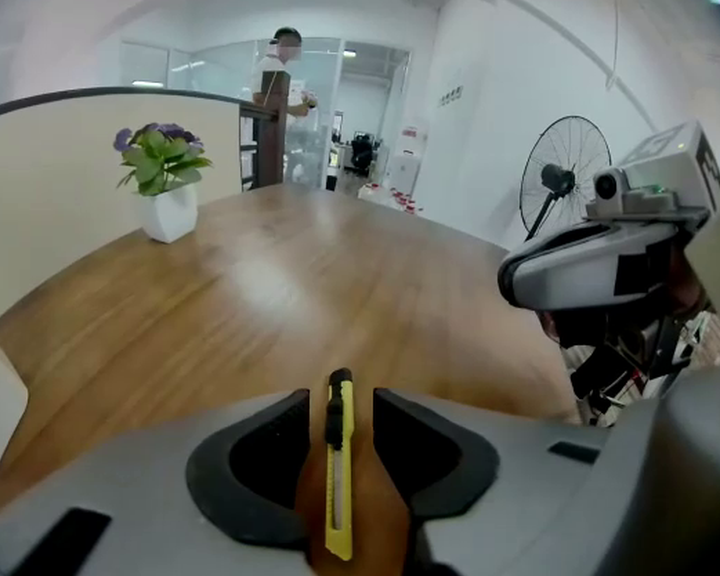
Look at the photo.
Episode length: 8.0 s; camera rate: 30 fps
Query: how far is the yellow knife at 337,466 from the point at 219,189 in real life
Give it in millimeters. No need to be exact.
Result: Around 886 mm
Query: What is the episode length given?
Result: 8.0 s
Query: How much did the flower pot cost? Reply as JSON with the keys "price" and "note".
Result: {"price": null, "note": "The photo does not show what the flower pot cost."}
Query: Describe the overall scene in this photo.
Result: A gripper with dark jaws reaches over a wooden table in a bright indoor space with white walls. Another robotic device is on the right, and the background has an open doorway, glass panels and a person standing beyond the table.
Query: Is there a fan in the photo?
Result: Yes, there is.
